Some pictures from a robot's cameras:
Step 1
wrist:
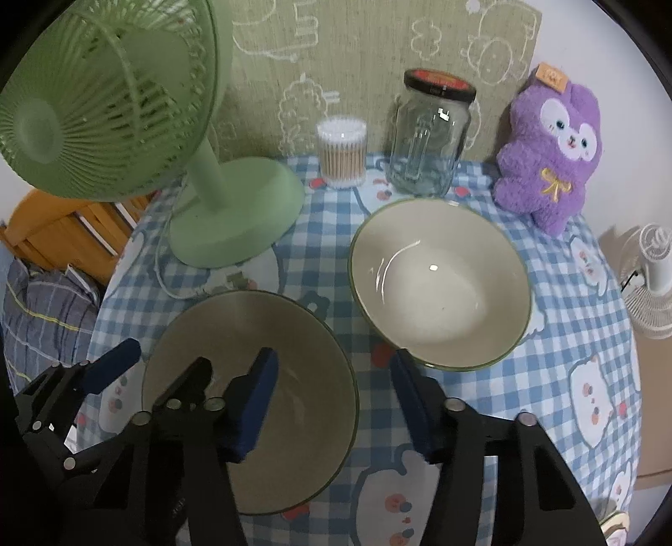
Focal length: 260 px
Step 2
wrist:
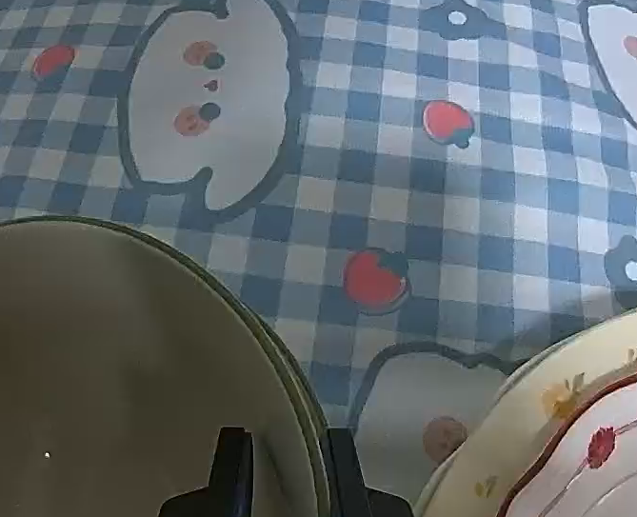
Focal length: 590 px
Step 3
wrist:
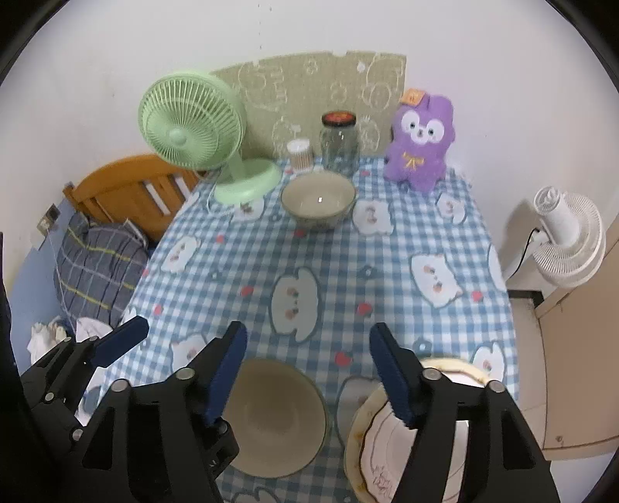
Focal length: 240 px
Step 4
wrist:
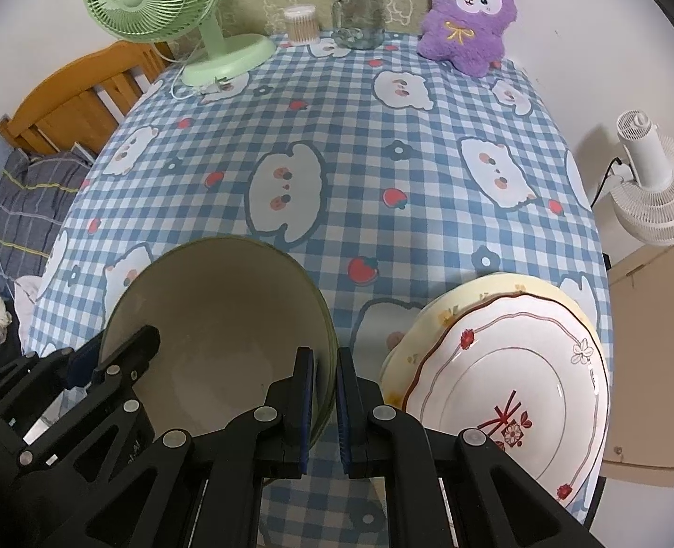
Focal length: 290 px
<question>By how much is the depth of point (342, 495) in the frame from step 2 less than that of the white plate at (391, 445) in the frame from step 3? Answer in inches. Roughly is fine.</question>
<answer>4</answer>
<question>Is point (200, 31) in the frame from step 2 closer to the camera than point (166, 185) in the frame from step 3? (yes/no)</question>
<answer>Yes.</answer>
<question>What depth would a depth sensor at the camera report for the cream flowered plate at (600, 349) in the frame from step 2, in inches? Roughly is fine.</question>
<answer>6</answer>
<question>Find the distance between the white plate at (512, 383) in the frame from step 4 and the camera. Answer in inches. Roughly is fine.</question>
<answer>7</answer>
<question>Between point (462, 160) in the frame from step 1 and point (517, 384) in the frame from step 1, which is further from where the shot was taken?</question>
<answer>point (462, 160) in the frame from step 1</answer>
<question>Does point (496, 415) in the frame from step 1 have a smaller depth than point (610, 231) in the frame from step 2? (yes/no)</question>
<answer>Yes.</answer>
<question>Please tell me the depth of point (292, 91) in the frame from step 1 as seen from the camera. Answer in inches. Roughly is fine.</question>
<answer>9</answer>
